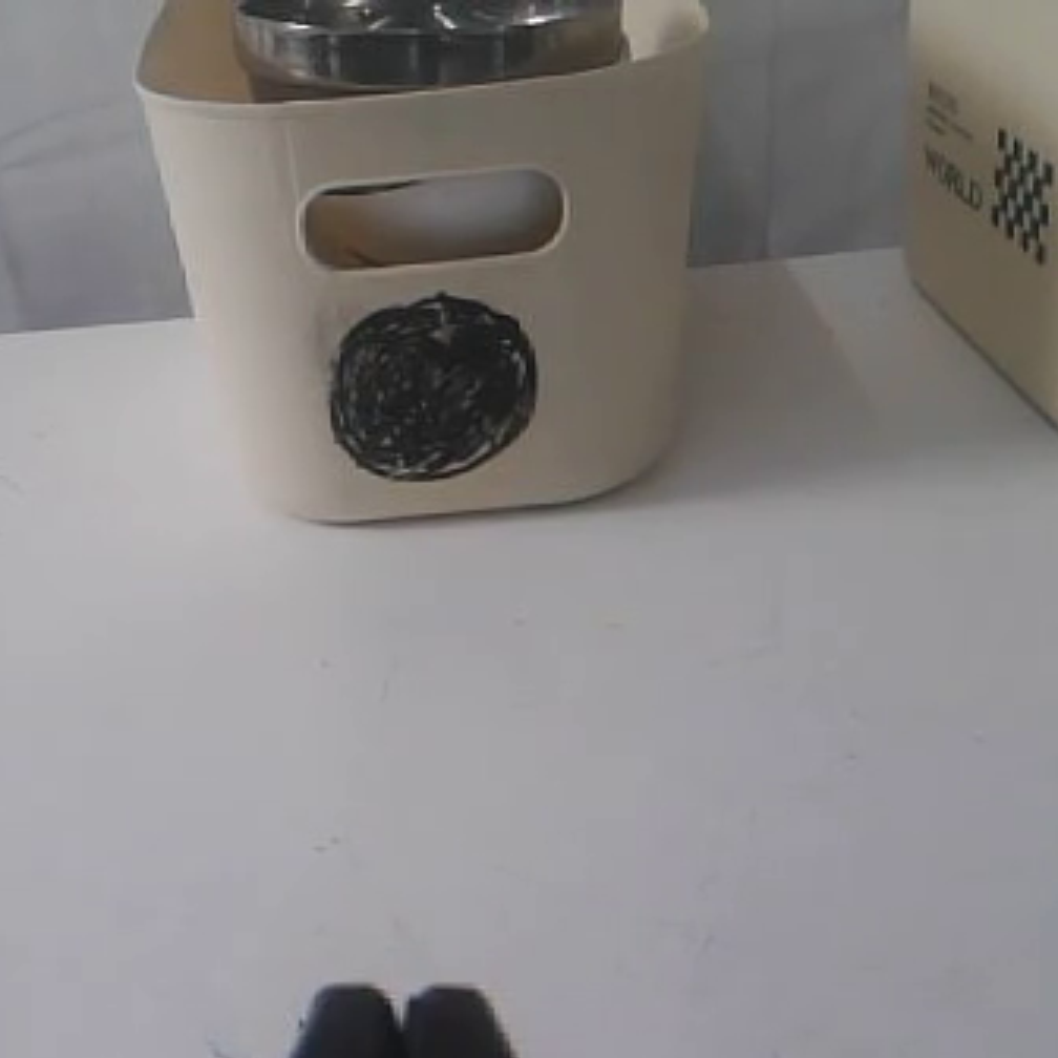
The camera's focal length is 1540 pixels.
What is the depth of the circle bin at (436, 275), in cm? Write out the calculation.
Actual size ≈ 15.5 cm
Opposite edges: (184, 261), (684, 261)
Apparent size = 684 - 184 = 500 px
Depth = focal length · actual size / apparent size = 1540 · 15.5 / 500 = 47.7 cm
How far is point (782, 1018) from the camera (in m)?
0.33
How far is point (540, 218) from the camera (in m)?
0.46
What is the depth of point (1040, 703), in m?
0.42
